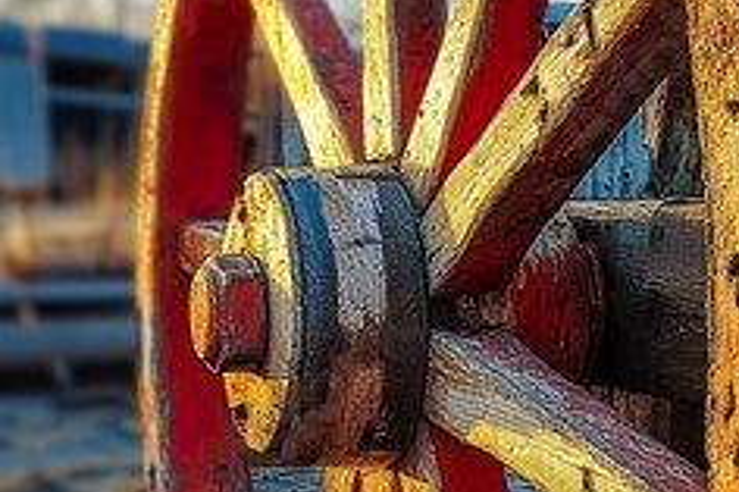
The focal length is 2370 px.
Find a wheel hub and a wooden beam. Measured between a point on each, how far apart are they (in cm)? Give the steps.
Wheel hub: pixel (317, 314), depth ≈ 159.6 cm
Wooden beam: pixel (649, 293), depth ≈ 164.1 cm
Gap in the image plane ≈ 22.8 cm
Depth gap = 164.1 − 159.6 = 4.5 cm
Straight-line distance = √(gap in the image plane² + depth gap²) = √(22.8² + 4.5²) = 23.2 cm
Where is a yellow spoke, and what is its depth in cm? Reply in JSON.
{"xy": [571, 452], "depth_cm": 142.0}
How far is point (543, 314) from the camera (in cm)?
163.3
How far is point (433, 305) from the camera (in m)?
1.62
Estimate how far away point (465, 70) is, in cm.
160.1
